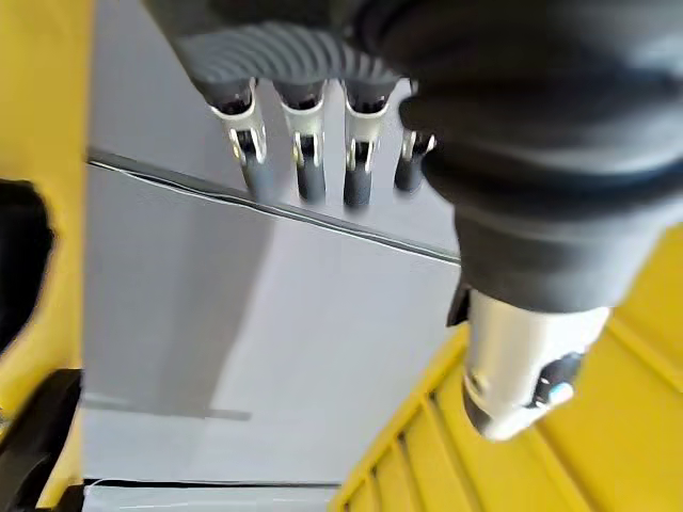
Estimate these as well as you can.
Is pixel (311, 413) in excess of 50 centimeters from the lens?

yes

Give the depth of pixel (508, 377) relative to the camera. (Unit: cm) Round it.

approximately 21 centimeters

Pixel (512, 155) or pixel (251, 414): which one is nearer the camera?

pixel (512, 155)

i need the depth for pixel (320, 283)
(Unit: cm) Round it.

approximately 89 centimeters

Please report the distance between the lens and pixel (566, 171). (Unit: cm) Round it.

approximately 8 centimeters

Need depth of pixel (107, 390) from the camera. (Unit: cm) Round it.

approximately 89 centimeters

